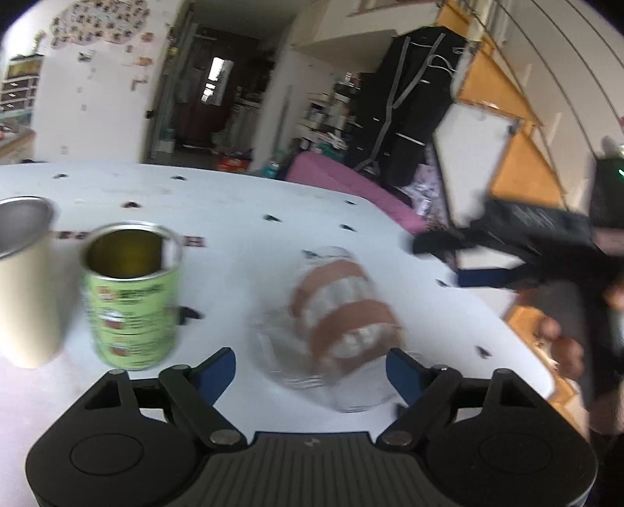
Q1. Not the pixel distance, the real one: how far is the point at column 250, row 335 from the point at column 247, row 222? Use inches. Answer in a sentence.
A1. The distance of the point at column 250, row 335 from the point at column 247, row 222 is about 8.8 in.

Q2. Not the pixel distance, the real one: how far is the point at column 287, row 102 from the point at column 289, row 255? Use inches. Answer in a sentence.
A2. The distance of the point at column 287, row 102 from the point at column 289, row 255 is about 83.5 in.

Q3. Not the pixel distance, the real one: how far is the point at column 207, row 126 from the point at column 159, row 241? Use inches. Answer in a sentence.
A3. The distance of the point at column 207, row 126 from the point at column 159, row 241 is about 166.2 in.

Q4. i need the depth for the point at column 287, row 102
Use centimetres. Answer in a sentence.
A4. The point at column 287, row 102 sits 196.5 cm from the camera.

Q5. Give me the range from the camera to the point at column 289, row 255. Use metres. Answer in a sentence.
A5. The distance between the lens and the point at column 289, row 255 is 0.374 m.

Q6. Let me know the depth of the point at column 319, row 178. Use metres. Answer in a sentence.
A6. Looking through the camera, the point at column 319, row 178 is about 1.010 m away.

